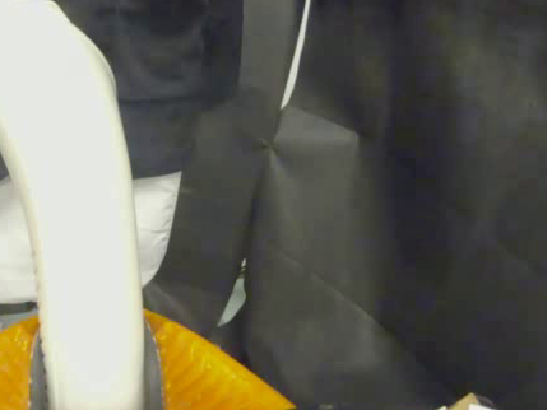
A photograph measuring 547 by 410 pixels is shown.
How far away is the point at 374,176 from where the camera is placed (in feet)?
2.73

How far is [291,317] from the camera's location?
106.6cm

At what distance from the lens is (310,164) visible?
38.70 inches

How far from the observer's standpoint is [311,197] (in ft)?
3.25

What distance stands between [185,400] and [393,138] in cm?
75.9

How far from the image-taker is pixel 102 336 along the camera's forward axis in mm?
93

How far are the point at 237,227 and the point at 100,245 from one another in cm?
107.3

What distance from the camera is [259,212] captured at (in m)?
1.14

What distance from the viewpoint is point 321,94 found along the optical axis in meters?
0.93

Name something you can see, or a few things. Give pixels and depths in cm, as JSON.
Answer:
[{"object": "garment steamer", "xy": [64, 199], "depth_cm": 9.8}]

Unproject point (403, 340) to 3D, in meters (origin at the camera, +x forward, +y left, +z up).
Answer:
(0.773, -0.297, -0.314)

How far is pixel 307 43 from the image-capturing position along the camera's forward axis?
3.030 feet

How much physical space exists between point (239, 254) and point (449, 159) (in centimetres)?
74.1

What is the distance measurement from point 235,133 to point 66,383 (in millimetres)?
951

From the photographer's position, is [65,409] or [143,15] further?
[143,15]

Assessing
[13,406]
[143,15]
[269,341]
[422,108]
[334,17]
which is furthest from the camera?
[269,341]

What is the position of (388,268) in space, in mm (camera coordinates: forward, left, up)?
(813, -246, -148)

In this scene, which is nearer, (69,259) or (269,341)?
(69,259)
